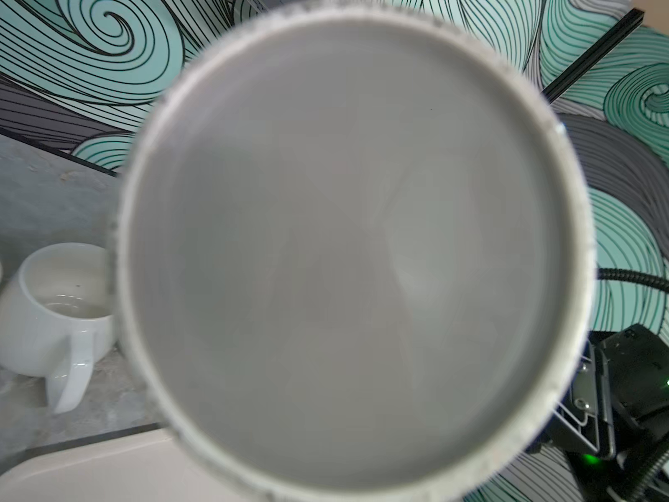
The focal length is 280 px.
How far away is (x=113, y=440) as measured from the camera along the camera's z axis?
272 mm

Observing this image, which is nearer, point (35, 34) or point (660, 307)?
point (35, 34)

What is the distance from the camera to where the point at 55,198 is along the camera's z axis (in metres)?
0.40

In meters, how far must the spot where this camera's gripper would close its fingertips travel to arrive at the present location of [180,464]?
0.31

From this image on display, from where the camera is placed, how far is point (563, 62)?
27.37 inches

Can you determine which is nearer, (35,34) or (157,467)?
(157,467)

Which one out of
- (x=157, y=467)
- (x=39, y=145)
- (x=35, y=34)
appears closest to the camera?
(x=157, y=467)

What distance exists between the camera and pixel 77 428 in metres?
0.27

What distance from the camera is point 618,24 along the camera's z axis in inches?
26.14

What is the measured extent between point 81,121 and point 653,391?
2.365ft

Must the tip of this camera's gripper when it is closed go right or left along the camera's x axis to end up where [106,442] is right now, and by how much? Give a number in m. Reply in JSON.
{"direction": "left", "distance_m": 0.213}

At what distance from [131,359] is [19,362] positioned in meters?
0.29

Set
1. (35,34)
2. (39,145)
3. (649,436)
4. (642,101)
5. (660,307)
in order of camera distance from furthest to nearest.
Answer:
(642,101) > (660,307) > (39,145) > (35,34) > (649,436)

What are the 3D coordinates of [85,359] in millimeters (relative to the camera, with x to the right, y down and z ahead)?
(-204, 84, 244)

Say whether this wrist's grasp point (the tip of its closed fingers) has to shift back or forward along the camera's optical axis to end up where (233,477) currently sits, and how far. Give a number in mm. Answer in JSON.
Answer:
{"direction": "back", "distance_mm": 34}

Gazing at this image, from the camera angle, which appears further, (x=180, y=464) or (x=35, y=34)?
(x=35, y=34)

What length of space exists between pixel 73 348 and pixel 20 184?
0.27 meters

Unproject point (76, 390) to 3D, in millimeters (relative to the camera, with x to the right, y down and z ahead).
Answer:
(-211, 108, 244)

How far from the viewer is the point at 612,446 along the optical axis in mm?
157

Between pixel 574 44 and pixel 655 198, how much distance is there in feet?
1.31

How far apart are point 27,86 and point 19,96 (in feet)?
0.05

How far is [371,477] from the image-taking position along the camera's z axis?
0.06m

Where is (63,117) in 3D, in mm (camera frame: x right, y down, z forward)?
(-392, -182, 444)

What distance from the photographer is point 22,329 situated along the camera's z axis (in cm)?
24.1

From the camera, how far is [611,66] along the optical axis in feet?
2.21

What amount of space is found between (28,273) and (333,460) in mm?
313

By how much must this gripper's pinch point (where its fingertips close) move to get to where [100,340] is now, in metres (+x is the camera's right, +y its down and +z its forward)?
(-0.218, 0.023, 0.177)
